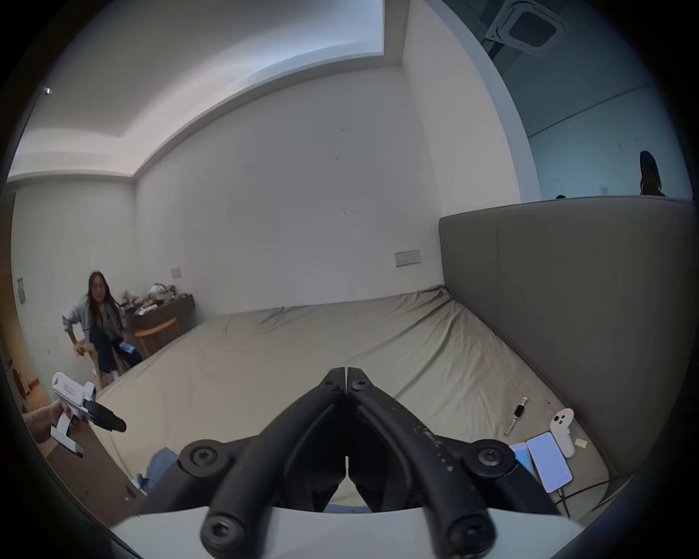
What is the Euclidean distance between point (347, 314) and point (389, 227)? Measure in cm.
I'd say 64.9 centimetres.
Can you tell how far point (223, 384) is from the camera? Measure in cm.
Close to 67.1 centimetres.
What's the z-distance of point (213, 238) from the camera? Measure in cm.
Point (213, 238) sits about 151.9 centimetres away.
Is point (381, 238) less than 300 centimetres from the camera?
Yep.
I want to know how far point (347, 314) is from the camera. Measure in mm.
The camera is 1258 millimetres from point (347, 314).
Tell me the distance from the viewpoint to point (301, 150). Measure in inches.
I'd estimate 51.2 inches.
